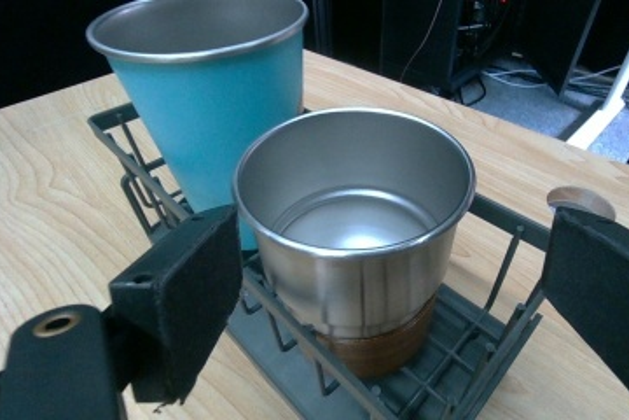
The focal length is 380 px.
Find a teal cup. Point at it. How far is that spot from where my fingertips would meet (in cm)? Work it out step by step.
Where the fingertips would meet: pixel (384, 231), depth ~ 11.2 cm
Teal cup: pixel (207, 95), depth ~ 13.4 cm
Forward = object depth - fingertip depth = 13.4 - 11.2 = 2.2 cm
Right of the fingertips ~ -6.1 cm
Down from the fingertips ~ -4.7 cm
Straight-line distance = sqrt(forward**2 + right**2 + down**2) = sqrt(2.2**2 + (-6.1)**2 + (-4.7)**2) = 8.0 cm
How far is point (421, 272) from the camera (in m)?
0.113
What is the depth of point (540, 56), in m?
1.619
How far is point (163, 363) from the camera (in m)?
0.063
